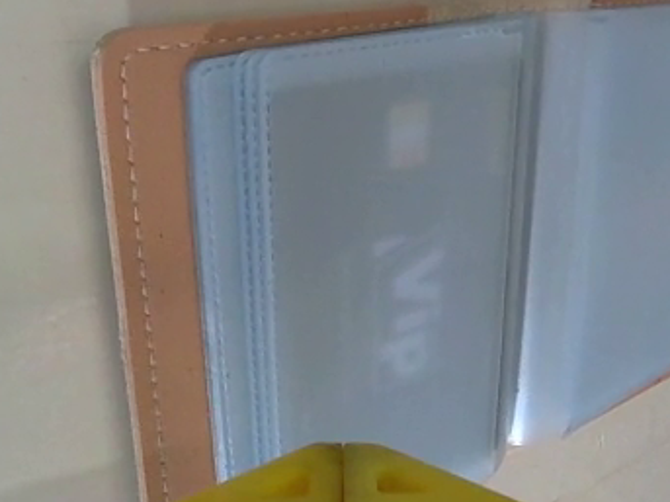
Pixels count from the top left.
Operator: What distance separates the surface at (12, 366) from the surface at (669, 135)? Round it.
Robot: 15 cm
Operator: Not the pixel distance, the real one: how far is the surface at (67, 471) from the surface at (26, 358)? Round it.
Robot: 2 cm
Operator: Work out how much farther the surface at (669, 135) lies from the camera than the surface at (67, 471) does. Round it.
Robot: 5 cm
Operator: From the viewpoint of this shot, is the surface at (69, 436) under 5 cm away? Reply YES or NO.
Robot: NO
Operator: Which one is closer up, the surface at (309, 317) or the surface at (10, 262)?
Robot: The surface at (10, 262)
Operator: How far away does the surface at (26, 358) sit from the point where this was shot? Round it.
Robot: 11 cm
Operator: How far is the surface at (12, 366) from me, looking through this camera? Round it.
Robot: 11 cm
